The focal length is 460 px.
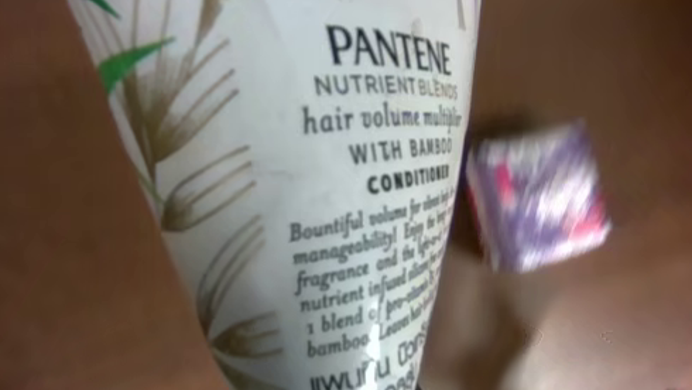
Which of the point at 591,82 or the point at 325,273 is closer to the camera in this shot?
the point at 325,273

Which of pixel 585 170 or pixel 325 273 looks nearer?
pixel 325 273

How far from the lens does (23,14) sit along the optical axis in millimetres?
383

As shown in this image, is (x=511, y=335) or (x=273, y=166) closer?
(x=273, y=166)

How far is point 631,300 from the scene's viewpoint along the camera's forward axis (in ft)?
1.849

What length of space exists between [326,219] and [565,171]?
460 mm

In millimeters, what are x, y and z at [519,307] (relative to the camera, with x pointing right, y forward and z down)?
(194, 509, 126)

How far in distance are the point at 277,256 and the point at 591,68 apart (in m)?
0.626

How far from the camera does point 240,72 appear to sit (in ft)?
0.203

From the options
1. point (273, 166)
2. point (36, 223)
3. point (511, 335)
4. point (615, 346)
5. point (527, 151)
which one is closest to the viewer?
point (273, 166)

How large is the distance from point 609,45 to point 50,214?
2.148 feet

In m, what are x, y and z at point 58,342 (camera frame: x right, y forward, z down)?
(-0.234, 0.364, 0.120)

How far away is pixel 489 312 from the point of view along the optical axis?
1.629ft

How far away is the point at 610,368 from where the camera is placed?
0.543 metres

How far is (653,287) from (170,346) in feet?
1.889

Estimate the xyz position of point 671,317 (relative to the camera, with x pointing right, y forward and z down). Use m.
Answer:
(0.421, 0.583, 0.158)

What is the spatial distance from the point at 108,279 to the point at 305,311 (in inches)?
14.77

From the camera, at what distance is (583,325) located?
1.758 feet

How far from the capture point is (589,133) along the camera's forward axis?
567 millimetres

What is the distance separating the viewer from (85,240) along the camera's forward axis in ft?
1.245

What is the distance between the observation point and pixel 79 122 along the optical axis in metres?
0.388

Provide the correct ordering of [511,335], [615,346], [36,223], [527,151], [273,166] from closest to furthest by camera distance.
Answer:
[273,166] < [36,223] < [527,151] < [511,335] < [615,346]

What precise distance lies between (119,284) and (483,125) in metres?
0.402
